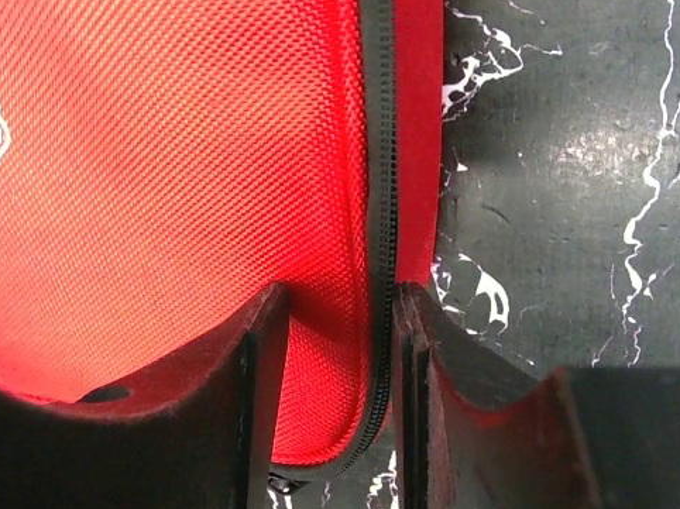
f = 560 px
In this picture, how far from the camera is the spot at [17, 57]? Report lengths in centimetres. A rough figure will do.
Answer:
14 centimetres
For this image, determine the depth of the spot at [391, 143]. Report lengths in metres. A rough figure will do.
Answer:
0.12 metres
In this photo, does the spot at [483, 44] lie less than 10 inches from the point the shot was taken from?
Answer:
yes
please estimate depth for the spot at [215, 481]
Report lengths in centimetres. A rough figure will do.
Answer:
7 centimetres
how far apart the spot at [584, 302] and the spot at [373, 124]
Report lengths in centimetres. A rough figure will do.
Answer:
14 centimetres
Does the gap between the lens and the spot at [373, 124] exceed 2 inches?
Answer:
yes
